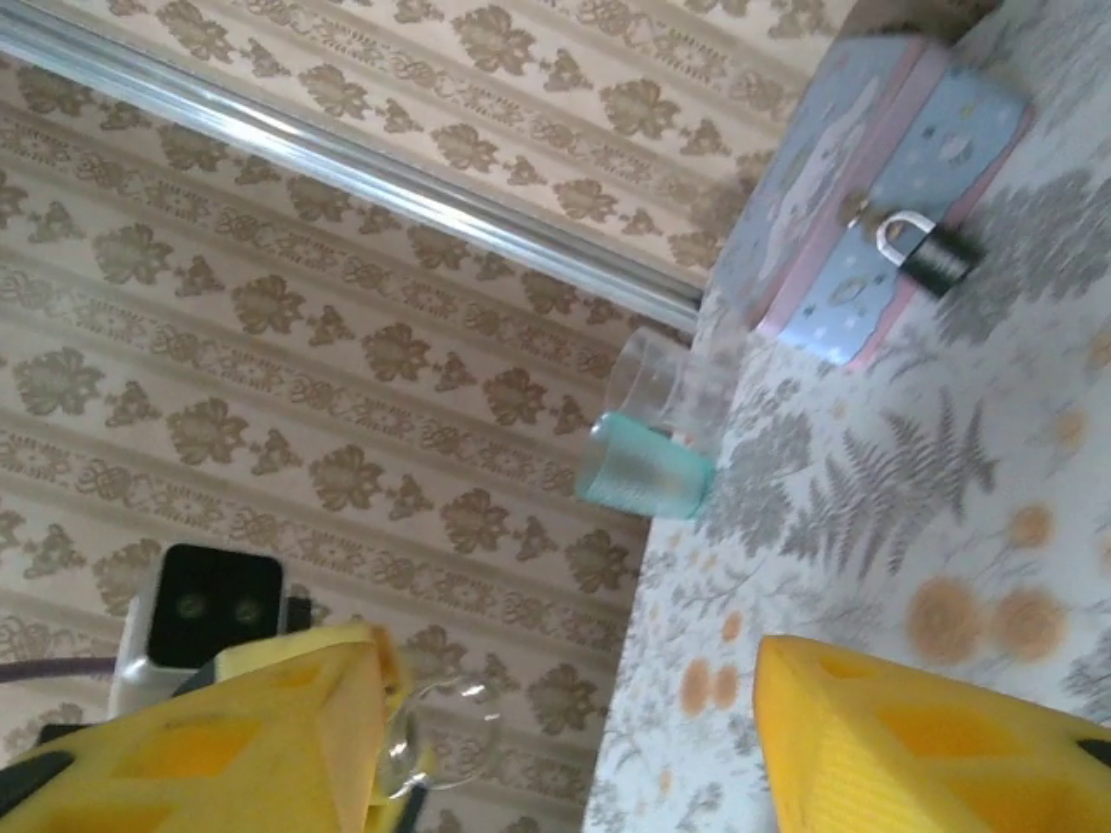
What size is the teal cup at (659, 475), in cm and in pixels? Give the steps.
Actual size ≈ 10.9 cm
Opposite edges: (585, 451), (707, 491)
Apparent size = √((707 − 585)² + (491 − 451)²) = 128 px
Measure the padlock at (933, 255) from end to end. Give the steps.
Actual size ≈ 5.3 cm
Opposite edges: (883, 219), (964, 277)
Apparent size = √((964 − 883)² + (277 − 219)²) = 100 px
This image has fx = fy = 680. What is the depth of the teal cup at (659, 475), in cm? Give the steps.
Depth = focal length × actual size / apparent size = 680 × 10.9 / 128 = 57.9 cm
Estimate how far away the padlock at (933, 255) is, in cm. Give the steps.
Depth = focal length × actual size / apparent size = 680 × 5.3 / 100 = 36.0 cm
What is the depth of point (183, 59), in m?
0.68
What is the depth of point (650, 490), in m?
0.55
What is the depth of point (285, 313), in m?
0.69
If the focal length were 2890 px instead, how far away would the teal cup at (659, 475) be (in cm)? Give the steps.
Depth = focal length × actual size / apparent size = 2890 × 10.9 / 128 = 246.1 cm
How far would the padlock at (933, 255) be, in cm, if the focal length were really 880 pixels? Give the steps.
Depth = focal length × actual size / apparent size = 880 × 5.3 / 100 = 46.6 cm
